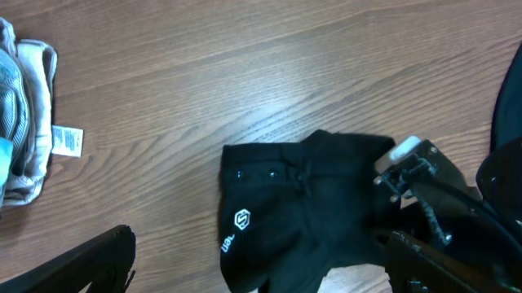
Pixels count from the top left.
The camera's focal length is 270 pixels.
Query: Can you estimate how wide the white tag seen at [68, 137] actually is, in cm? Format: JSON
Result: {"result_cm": 3.7}
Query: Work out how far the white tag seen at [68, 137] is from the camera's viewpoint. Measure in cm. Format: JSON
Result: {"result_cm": 35.0}
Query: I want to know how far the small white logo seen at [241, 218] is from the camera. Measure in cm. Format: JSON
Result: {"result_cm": 31.1}
